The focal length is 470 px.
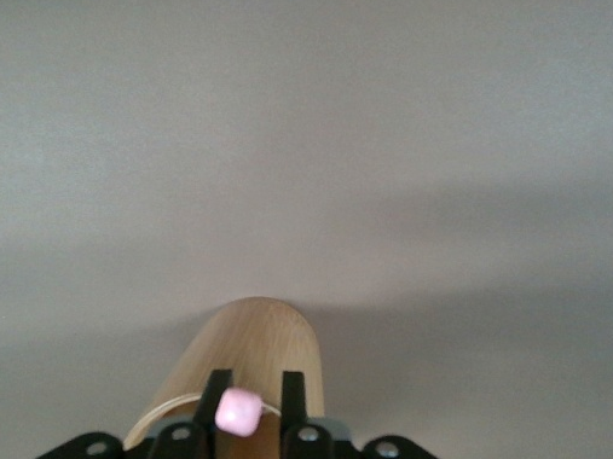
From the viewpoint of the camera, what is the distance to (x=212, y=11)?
0.267 metres

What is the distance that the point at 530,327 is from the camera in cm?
29.3

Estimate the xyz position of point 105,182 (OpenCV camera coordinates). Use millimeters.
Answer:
(-123, -29, 282)

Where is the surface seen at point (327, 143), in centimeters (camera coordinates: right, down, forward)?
(1.2, -5.1, 27.8)

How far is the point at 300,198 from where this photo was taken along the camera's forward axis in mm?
283

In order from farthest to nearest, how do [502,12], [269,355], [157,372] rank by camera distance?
[157,372], [502,12], [269,355]

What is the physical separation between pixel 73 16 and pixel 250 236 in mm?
166

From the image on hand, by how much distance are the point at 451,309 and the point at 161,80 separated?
8.82 inches

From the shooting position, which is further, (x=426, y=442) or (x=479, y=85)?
(x=426, y=442)

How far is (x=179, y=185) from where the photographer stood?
0.282 m

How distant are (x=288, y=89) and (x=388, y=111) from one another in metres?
0.060

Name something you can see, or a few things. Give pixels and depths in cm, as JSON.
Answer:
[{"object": "cup", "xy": [253, 361], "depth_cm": 19.8}, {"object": "chopstick", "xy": [237, 413], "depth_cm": 13.0}]

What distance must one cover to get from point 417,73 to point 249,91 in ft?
0.321

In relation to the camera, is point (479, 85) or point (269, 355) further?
point (479, 85)

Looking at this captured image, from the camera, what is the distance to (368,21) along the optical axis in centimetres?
26.8

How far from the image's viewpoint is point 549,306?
11.45 inches

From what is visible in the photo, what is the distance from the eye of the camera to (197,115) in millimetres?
276

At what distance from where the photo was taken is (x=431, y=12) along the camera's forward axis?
0.267m
